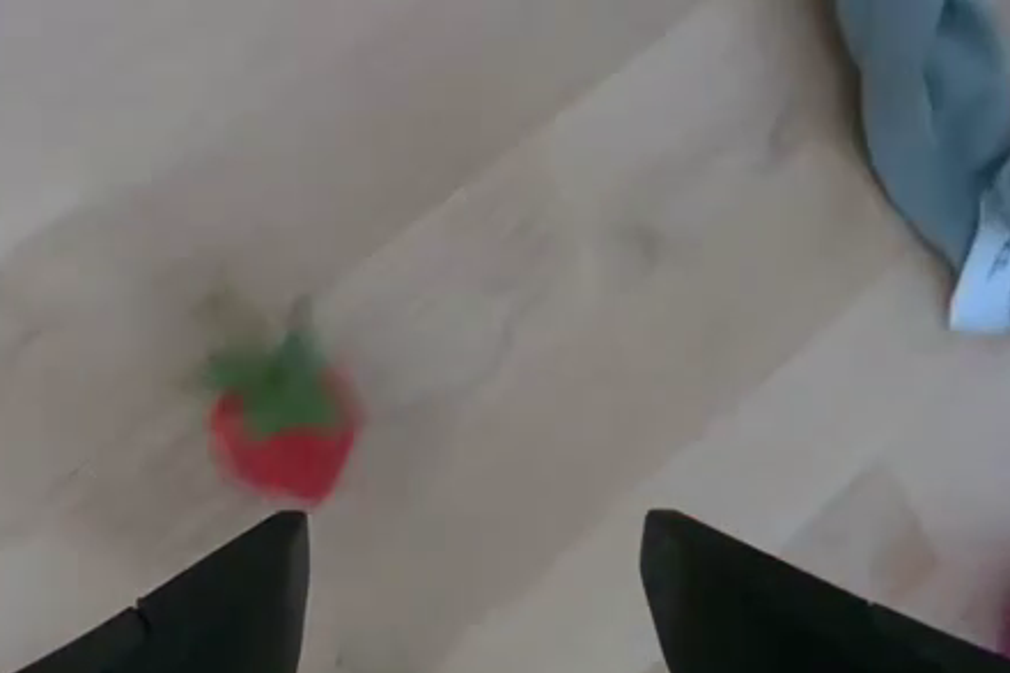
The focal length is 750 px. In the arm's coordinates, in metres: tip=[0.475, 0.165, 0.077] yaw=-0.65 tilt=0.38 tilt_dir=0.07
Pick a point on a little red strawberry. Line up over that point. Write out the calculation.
Little red strawberry: pixel (283, 430)
Where the gripper would land: (366, 467)
Offset right in the image ≈ -0.023 m
Offset up in the image ≈ 0.012 m
Image right, in the arm's axes = (cos(yaw), sin(yaw)) = (cos(-0.65), sin(-0.65)) = (0.796, -0.605)
Image up, in the arm's axes = (-sin(yaw), cos(yaw)) = (0.605, 0.796)
Move = offset right × image right + offset up × image up = -0.023 × (0.796, -0.605) + 0.012 × (0.605, 0.796) = (-0.011, 0.023) m
New position = tip + move = (0.475, 0.165) + (-0.011, 0.023) = (0.464, 0.188) m
Distance to move = √((-0.011)² + 0.023²) = 0.025 m
Already lined up (within 0.02 m)? 0.025 ≥ 0.02, so no
